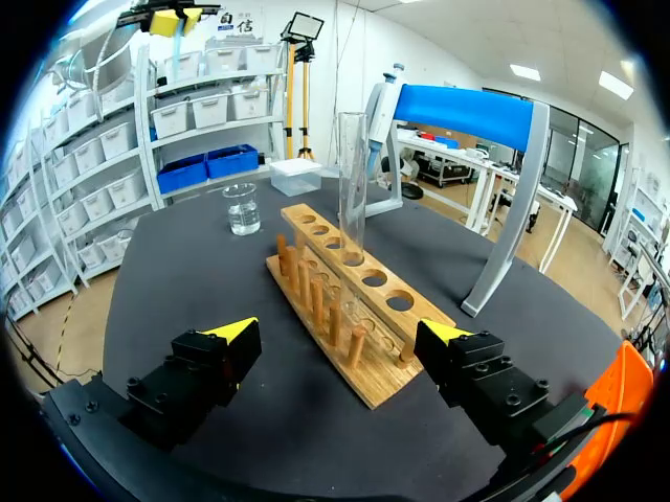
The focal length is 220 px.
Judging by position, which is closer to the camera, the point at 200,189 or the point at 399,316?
the point at 399,316

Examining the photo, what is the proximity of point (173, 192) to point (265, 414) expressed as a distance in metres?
1.763

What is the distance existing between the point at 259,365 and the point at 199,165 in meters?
1.646

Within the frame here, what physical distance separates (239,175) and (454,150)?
1.908 m

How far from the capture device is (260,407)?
0.150m

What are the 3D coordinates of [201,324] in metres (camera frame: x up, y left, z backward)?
(-0.099, 0.169, -0.219)

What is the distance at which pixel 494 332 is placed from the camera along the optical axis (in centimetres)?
21.1

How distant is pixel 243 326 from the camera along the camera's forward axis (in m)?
0.090

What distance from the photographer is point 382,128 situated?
303 millimetres

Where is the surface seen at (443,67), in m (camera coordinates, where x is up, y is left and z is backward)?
(3.294, -1.938, -2.782)

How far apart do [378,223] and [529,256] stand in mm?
2163

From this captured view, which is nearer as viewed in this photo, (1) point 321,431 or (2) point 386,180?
(1) point 321,431

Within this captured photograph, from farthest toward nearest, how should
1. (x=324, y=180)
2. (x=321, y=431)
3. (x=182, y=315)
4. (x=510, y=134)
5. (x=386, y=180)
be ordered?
1. (x=386, y=180)
2. (x=324, y=180)
3. (x=182, y=315)
4. (x=510, y=134)
5. (x=321, y=431)

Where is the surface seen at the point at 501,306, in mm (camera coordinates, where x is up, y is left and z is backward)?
(-90, -231, -243)

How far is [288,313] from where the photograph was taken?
0.248 m

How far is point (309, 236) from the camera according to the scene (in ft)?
0.748

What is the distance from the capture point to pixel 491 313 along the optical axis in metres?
0.237

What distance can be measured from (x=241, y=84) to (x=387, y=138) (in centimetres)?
189.2

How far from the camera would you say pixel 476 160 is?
1.407 meters

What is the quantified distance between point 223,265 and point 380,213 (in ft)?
1.071

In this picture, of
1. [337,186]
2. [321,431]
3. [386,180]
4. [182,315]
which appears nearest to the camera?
[321,431]

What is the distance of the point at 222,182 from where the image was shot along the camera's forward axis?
1813 mm

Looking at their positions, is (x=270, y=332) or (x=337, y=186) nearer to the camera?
(x=270, y=332)
